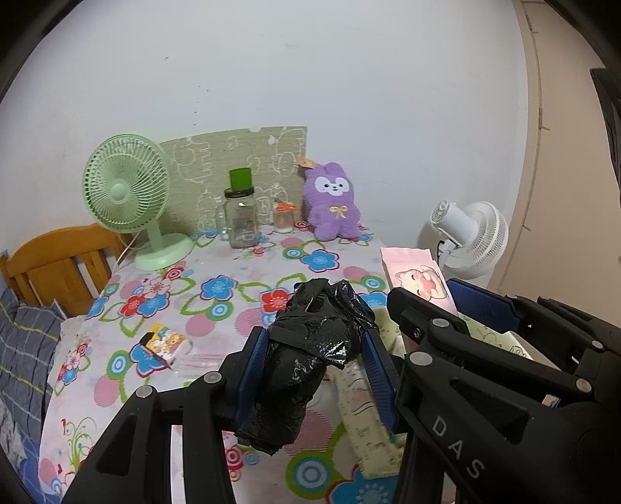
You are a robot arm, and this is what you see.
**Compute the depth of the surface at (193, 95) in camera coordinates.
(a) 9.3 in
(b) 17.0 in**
(b) 17.0 in

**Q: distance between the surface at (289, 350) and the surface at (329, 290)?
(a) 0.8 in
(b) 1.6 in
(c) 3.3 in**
(b) 1.6 in

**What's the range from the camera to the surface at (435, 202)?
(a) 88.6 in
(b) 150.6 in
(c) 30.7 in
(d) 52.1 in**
(c) 30.7 in

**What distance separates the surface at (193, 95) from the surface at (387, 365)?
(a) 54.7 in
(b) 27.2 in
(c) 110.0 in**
(b) 27.2 in

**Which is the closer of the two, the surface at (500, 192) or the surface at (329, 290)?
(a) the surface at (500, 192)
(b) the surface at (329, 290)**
(b) the surface at (329, 290)

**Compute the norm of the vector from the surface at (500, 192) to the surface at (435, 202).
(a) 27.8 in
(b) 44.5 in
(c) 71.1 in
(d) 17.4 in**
(d) 17.4 in

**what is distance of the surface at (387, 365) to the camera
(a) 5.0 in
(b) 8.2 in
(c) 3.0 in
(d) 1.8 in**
(c) 3.0 in

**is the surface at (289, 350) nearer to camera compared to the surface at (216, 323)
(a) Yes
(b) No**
(a) Yes

